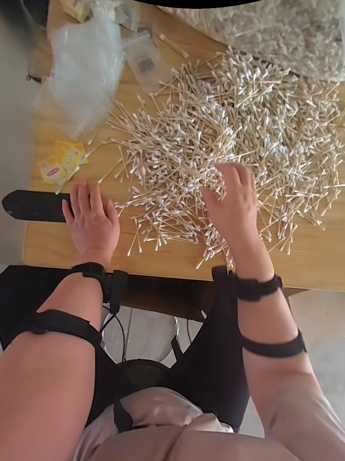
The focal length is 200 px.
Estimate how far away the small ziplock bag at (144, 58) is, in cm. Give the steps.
Endpoints: (126, 38), (157, 90)
Physical size ~ 13.0 cm
Apparent size = sqrt((157 - 126)**2 + (90 - 38)**2) = 61 px
Distance from the camera = focal length * physical size / apparent size = 200 * 13.0 / 61 = 42.6 cm
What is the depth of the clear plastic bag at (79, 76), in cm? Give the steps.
Endpoints: (101, 13), (72, 138)
Physical size ~ 25.9 cm
Apparent size = sqrt((101 - 72)**2 + (138 - 13)**2) = 128 px
Distance from the camera = focal length * physical size / apparent size = 200 * 25.9 / 128 = 40.5 cm
